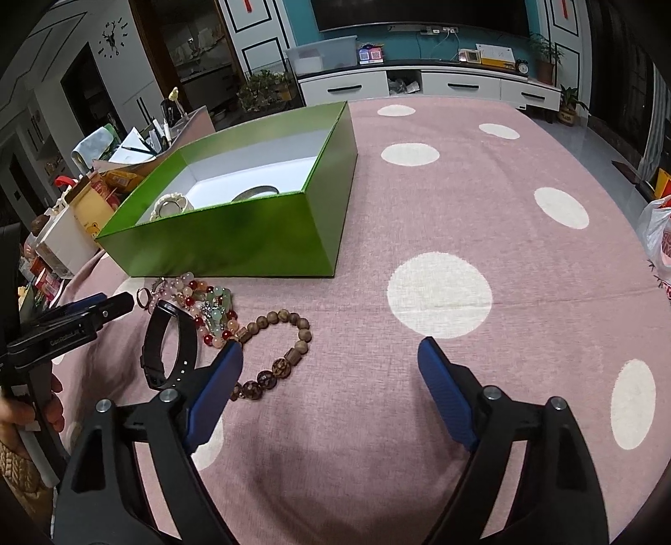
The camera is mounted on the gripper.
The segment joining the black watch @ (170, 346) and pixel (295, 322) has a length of 11 cm.
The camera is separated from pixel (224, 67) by 259 cm.
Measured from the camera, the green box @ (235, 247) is 18 cm away.
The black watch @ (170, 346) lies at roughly 18 cm from the camera.
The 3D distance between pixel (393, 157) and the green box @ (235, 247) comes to 22 cm.
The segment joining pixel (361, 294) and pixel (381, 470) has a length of 11 cm.
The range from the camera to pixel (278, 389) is 14 cm.
